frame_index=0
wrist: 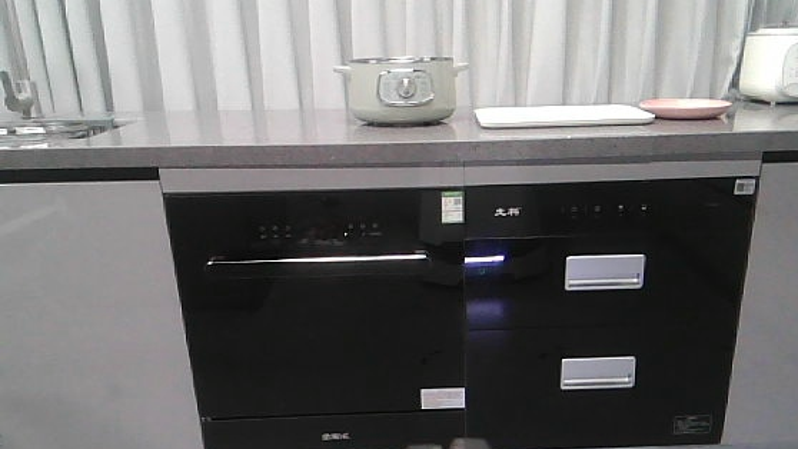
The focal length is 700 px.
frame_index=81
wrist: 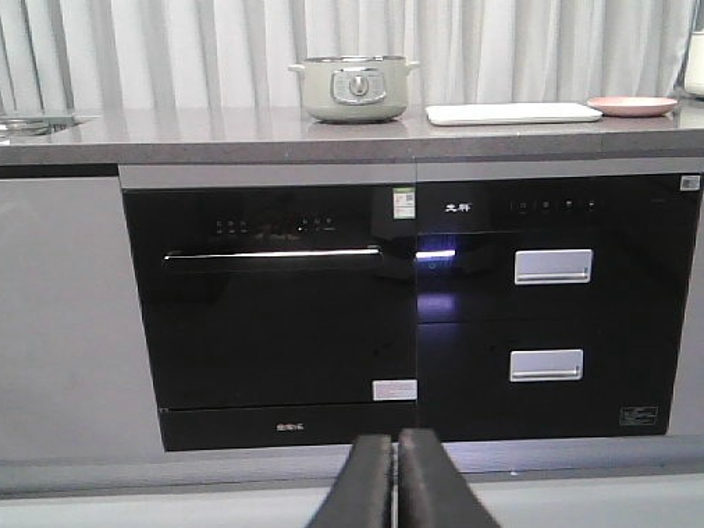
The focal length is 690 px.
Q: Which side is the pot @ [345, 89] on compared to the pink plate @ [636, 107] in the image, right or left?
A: left
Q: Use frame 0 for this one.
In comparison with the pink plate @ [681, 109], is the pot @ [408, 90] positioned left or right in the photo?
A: left
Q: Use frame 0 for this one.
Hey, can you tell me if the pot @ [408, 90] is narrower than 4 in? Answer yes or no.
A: no
